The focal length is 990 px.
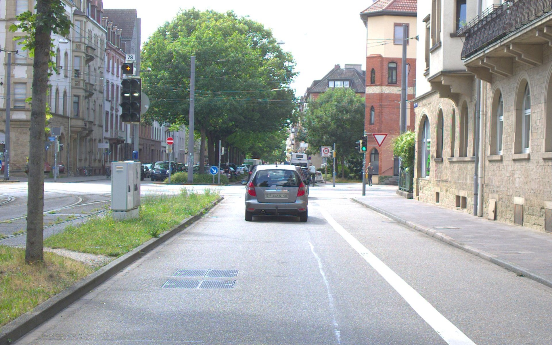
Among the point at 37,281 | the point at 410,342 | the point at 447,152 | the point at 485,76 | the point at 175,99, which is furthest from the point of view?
the point at 175,99

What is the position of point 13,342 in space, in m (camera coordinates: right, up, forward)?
(-2.15, -1.43, 8.15)

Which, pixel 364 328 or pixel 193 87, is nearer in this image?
pixel 364 328

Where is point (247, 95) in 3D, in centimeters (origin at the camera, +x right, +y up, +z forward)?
(-213, 581, 7811)

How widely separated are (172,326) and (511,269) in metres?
7.99

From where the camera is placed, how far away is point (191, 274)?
13.7 metres

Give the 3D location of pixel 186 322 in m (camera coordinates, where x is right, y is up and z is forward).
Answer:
(-0.86, -1.50, 9.67)

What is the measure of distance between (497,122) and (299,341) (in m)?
21.9

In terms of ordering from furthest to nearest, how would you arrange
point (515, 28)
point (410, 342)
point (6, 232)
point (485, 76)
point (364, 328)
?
point (485, 76) > point (515, 28) > point (6, 232) > point (364, 328) > point (410, 342)

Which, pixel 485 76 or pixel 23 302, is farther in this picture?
pixel 485 76

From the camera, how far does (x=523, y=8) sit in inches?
907

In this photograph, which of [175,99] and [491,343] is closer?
[491,343]

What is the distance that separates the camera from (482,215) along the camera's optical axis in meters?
30.3

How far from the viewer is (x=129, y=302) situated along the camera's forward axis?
1092 centimetres

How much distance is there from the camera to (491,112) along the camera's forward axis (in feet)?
97.3

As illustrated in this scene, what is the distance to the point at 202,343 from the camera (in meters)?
8.43

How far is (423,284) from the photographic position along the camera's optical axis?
13.3 m

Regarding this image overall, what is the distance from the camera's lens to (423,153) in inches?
1850

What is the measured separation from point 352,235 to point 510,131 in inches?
352

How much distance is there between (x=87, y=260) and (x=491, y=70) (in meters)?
17.3

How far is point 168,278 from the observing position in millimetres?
13287

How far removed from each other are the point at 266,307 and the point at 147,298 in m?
1.51

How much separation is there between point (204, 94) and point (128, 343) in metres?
69.3
